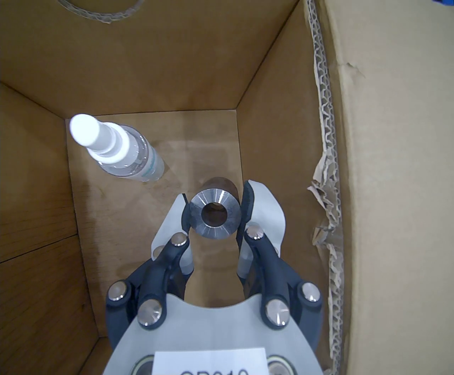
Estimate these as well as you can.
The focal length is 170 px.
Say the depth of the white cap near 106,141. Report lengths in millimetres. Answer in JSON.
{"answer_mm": 92}
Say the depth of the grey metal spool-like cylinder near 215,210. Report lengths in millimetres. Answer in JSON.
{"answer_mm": 118}
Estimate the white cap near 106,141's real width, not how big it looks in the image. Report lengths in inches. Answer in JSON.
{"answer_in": 1.3}
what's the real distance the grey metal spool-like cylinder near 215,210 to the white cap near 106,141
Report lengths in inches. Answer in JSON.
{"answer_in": 3.0}
